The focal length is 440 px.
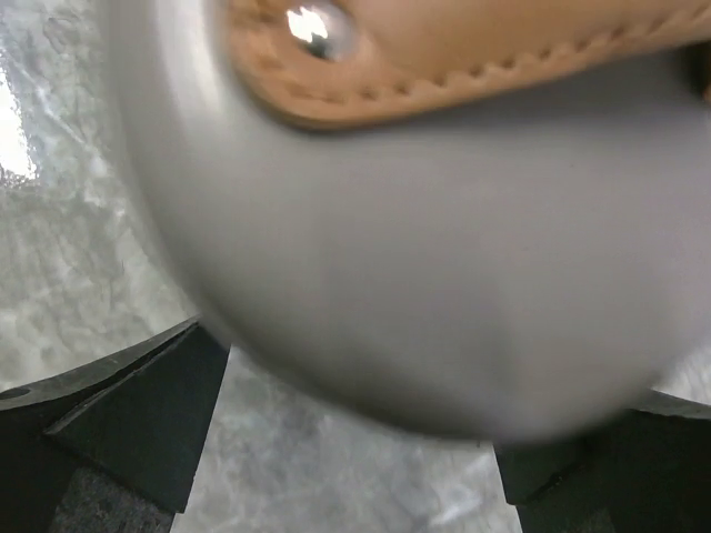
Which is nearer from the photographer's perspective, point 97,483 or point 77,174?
point 97,483

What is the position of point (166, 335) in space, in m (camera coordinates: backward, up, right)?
(-0.115, -0.019, -0.052)

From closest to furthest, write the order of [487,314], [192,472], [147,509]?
[487,314] < [147,509] < [192,472]

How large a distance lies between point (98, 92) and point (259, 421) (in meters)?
0.16

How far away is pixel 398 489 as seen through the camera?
0.739 ft

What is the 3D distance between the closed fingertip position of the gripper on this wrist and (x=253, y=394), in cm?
8.3

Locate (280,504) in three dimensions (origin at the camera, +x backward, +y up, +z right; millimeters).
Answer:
(-207, -115, -40)

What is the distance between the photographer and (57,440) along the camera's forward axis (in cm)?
6.8

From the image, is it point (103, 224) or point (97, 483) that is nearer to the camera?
point (97, 483)

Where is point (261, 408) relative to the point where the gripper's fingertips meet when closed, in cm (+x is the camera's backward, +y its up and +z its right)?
(-5.5, -4.9, -4.3)

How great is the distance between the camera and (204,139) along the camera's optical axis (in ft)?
0.18

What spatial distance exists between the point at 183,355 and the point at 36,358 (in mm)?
110

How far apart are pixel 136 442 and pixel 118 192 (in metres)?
0.13

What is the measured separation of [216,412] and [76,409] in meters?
0.14

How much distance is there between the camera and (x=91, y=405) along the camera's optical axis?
0.249 feet

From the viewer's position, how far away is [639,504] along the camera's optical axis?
2.43 inches

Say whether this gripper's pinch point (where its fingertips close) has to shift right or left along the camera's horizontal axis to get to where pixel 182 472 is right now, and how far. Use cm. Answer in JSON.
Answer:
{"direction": "left", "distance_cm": 4.2}

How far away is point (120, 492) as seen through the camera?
0.280 ft

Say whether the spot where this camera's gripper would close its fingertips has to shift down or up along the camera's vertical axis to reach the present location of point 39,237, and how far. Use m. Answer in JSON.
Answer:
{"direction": "up", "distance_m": 0.030}

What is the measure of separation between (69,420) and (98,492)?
0.058 feet

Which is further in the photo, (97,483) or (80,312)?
(80,312)

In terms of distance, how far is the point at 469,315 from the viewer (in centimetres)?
6.3

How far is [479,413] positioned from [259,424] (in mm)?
160

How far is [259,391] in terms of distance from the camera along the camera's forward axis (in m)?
0.20

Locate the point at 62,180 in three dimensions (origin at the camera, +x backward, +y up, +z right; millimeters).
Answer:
(-180, 35, -125)

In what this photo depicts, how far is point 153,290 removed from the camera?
19.1 centimetres

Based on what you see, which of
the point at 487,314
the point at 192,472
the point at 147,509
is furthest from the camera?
the point at 192,472
